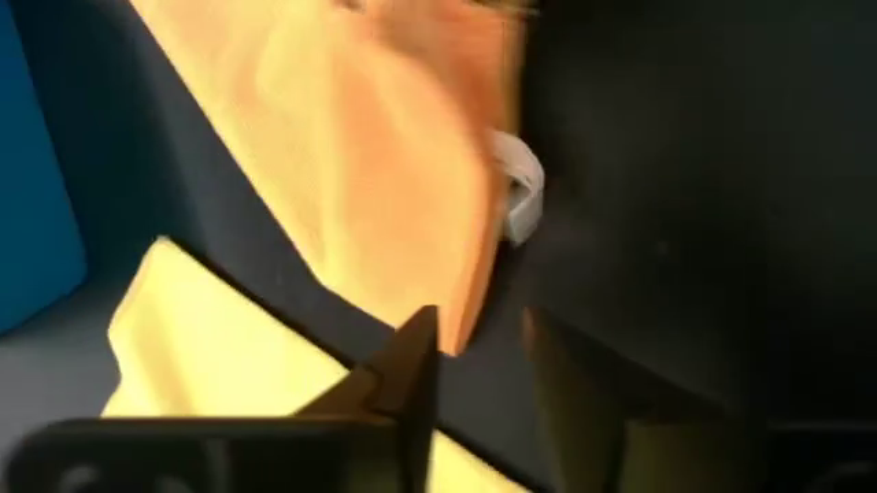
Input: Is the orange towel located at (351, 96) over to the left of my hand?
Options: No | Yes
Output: Yes
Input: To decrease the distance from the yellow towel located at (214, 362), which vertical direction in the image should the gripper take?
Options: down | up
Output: down
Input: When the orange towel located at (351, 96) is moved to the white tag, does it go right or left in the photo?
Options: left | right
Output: right
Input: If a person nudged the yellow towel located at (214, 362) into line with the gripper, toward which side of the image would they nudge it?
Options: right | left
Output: right
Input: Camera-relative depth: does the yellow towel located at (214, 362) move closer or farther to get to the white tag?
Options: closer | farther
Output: closer
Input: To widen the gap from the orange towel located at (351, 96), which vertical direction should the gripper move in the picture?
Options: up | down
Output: down
